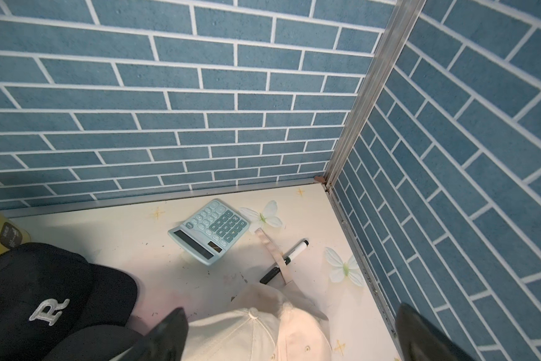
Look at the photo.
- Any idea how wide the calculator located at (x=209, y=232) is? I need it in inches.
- Looks like 5.7 in.
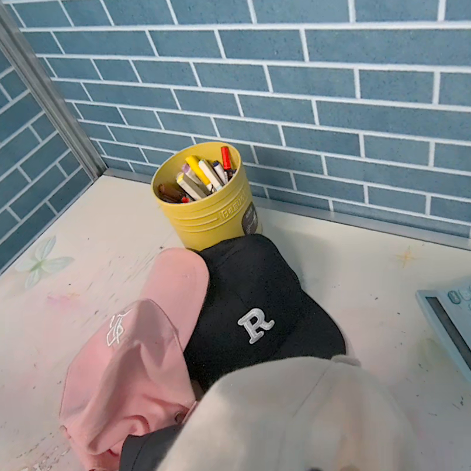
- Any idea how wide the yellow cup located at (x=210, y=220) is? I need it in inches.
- Looks like 4.3 in.
